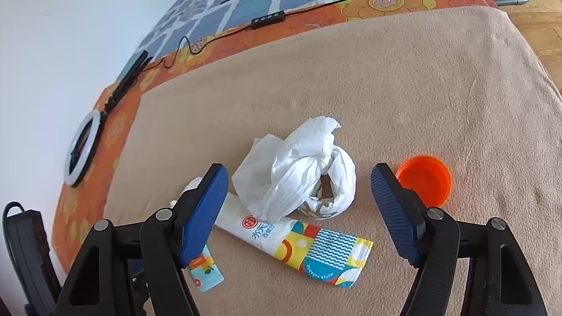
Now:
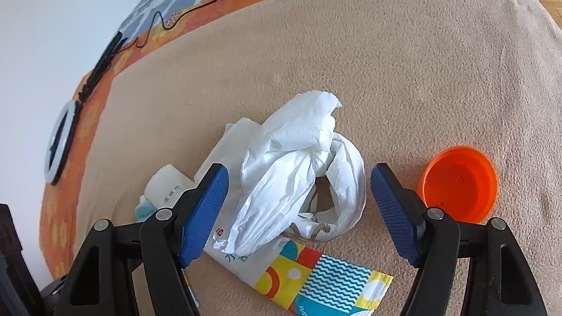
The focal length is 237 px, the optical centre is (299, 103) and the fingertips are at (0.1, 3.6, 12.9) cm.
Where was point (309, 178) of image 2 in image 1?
[316, 174]
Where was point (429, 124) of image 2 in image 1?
[405, 140]
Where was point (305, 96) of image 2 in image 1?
[314, 120]
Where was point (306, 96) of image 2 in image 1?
[315, 120]
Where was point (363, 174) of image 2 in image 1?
[353, 173]
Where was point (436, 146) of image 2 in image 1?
[410, 156]
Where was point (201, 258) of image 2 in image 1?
[228, 240]
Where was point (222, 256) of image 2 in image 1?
[250, 234]
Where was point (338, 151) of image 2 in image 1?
[336, 157]
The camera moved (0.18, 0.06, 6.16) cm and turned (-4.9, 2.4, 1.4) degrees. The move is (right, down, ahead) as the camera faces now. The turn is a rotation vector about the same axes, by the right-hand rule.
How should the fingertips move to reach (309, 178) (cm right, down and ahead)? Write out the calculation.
Same point in image 1: (316, 174)
Lens distortion: small
Corrected for the turn = (316, 174) rotated by (4.9, -2.4, -1.4) degrees = (307, 152)
Disparity in y = 152 - 178 = -26 px
Pixels from centre = 152 - 103 = 49 px
Depth = (focal length * move down - pixels from centre * move ahead) / disparity = (237 * 0.06 - 49 * 6.16) / (-26) = (14.22 - 301.84) / (-26) = -287.62 / (-26) = 11.1 cm
Right of the camera = (x - centre x) * depth / focal length = (309 - 299) * 11.1 / 237 = 0.5 cm
Down from the camera = (y - centre y) * depth / focal length = (178 - 103) * 11.1 / 237 = 3.5 cm
Offset = (right, down, depth) - fingertips = (0.5, 3.5, 11.1) - (0.1, 3.6, 12.9) = (0.4, -0.1, -1.8) cm
If I closed now, would that point be between the fingertips? yes
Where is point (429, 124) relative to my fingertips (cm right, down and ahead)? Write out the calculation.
Same point in image 1: (405, 140)
Lens distortion: too large to triangulate
Estimated depth ≈ 13.7 cm
Right of the camera ≈ 8.4 cm
Down from the camera ≈ 1.4 cm
Offset = (right, down, depth) - fingertips = (8.4, 1.4, 13.7) - (0.1, 3.6, 12.9) = (8.3, -2.2, 0.8) cm
If I closed now, would that point be between the fingertips? no
